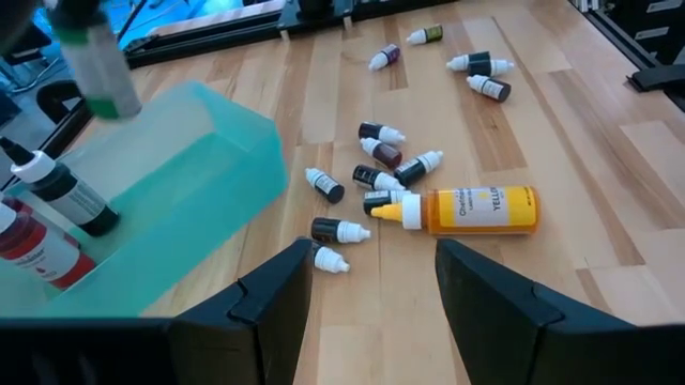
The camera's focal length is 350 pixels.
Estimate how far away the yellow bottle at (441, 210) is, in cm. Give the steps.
Physical size ≈ 12.0 cm
Endpoints: (371, 210), (538, 210)
Size in pixels = 538 - 371 = 167 px
Depth = focal length * physical size / size in pixels = 350 * 12.0 / 167 = 25.1 cm
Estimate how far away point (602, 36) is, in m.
0.401
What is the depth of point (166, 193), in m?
0.380
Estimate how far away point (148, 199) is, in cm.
37.8
